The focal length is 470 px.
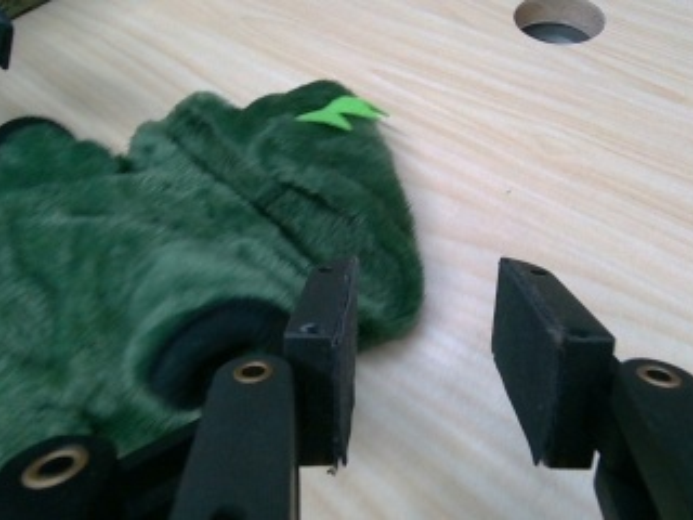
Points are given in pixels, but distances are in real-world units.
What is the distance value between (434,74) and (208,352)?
0.195m

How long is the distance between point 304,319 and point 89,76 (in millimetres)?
274

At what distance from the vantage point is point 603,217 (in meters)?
0.189

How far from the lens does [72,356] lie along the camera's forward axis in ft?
0.477

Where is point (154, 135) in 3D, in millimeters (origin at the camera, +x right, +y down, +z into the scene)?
(-76, -50, 194)

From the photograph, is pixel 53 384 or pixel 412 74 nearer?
pixel 53 384

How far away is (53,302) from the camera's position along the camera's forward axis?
0.493 feet

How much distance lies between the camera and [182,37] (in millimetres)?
292

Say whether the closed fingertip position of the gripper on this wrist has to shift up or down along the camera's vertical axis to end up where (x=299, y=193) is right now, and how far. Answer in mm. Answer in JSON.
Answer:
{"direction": "up", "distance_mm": 30}

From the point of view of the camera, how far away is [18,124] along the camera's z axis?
19.0 cm

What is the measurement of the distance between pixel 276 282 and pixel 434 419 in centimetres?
7.9

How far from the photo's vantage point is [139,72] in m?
0.278

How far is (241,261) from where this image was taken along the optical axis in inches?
5.13

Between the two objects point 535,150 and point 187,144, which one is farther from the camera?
point 535,150

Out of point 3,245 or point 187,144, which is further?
point 187,144

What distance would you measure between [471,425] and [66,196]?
161 millimetres

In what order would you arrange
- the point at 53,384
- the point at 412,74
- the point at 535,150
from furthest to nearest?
the point at 412,74
the point at 535,150
the point at 53,384

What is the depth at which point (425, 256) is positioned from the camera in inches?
7.47

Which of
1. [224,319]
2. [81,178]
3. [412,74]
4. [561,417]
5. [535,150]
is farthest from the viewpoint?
[412,74]

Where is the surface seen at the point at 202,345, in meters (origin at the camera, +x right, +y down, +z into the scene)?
(-0.036, 0.022, 0.122)

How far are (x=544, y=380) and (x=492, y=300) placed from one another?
0.104 metres

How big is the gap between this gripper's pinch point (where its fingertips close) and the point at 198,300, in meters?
0.057

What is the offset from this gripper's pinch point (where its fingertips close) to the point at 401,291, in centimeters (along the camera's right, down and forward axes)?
(0.3, 0.5, 5.4)

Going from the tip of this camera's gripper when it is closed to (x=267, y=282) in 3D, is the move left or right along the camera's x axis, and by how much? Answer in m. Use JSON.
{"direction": "left", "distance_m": 0.036}

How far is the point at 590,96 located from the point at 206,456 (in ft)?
0.801

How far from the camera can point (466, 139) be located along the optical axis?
0.221 metres

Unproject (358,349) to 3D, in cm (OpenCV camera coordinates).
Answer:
(0.5, 3.3, 17.1)
